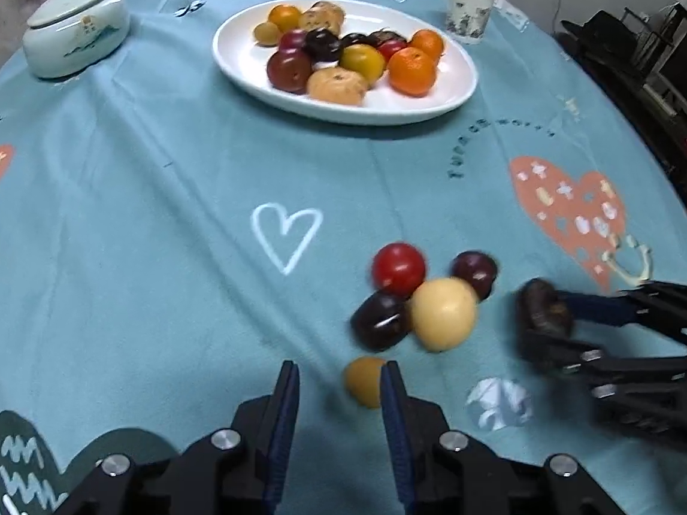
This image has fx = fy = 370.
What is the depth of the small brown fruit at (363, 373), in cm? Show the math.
True span ≈ 2.4 cm
Endpoints: (359, 404), (366, 356)
Apparent span = √((366 - 359)² + (404 - 356)²) = 49 px
Depth = focal length × true span / apparent span = 370 × 2.4 / 49 = 18.1 cm
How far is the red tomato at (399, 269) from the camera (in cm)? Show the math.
True span ≈ 3.1 cm
Endpoints: (372, 260), (425, 278)
Apparent span = √((425 - 372)² + (278 - 260)²) = 56 px
Depth = focal length × true span / apparent span = 370 × 3.1 / 56 = 20.5 cm
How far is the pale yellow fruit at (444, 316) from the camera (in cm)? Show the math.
True span ≈ 3.8 cm
Endpoints: (441, 277), (447, 350)
Apparent span = √((447 - 441)² + (350 - 277)²) = 73 px
Depth = focal length × true span / apparent span = 370 × 3.8 / 73 = 19.3 cm
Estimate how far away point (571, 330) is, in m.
0.189
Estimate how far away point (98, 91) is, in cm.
26.2
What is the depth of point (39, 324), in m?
0.166
